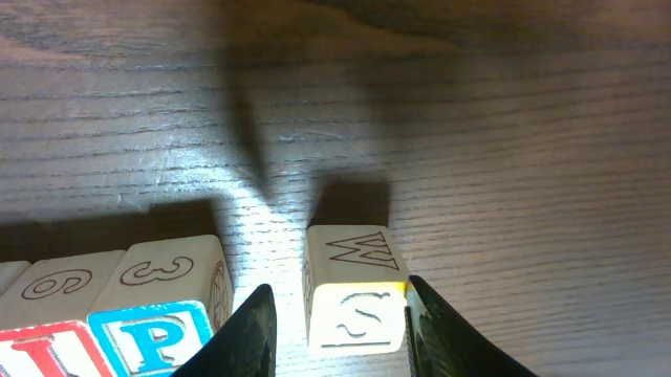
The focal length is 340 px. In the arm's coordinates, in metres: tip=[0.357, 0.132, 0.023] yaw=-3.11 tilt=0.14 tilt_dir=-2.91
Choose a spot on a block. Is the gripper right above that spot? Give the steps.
Block: at (161, 307)
Where the gripper would land: (330, 307)
Gap right in the image ≈ -0.045 m
Gap up in the image ≈ 0.005 m
Image right, in the arm's axes = (cos(yaw), sin(yaw)) = (cos(-3.11), sin(-3.11)) = (-1.000, -0.032)
Image up, in the arm's axes = (-sin(yaw), cos(yaw)) = (0.032, -1.000)
Move = gap right × image right + gap up × image up = -0.045 × (-1.000, -0.032) + 0.005 × (0.032, -1.000) = (0.045, -0.004) m
New position = tip + move = (0.357, 0.132) + (0.045, -0.004) = (0.402, 0.128) m
Distance to move = √(0.045² + (-0.004)²) = 0.045 m
Lined up (within 0.02 m)? 0.045 ≥ 0.02, so no
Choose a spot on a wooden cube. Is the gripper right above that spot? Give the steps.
Wooden cube: at (47, 344)
Where the gripper would land: (330, 307)
Gap right in the image ≈ -0.075 m
Gap up in the image ≈ -0.004 m
Image right, in the arm's axes = (cos(yaw), sin(yaw)) = (cos(-3.11), sin(-3.11)) = (-1.000, -0.032)
Image up, in the arm's axes = (-sin(yaw), cos(yaw)) = (0.032, -1.000)
Move = gap right × image right + gap up × image up = -0.075 × (-1.000, -0.032) + (-0.004) × (0.032, -1.000) = (0.075, 0.006) m
New position = tip + move = (0.357, 0.132) + (0.075, 0.006) = (0.432, 0.138) m
Distance to move = √(0.075² + 0.006²) = 0.075 m
Lined up (within 0.02 m)? 0.075 ≥ 0.02, so no
